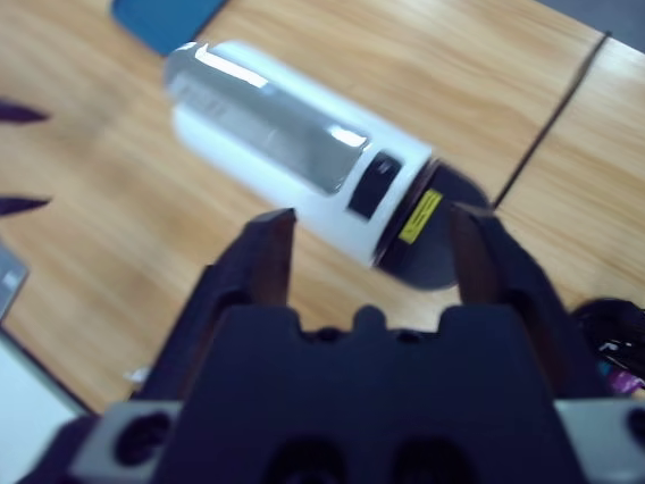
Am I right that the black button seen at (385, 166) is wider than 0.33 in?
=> Yes
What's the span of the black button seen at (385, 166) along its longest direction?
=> I'd put the black button seen at (385, 166) at 1.7 in.
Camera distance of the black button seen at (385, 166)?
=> Its depth is about 9.0 in.
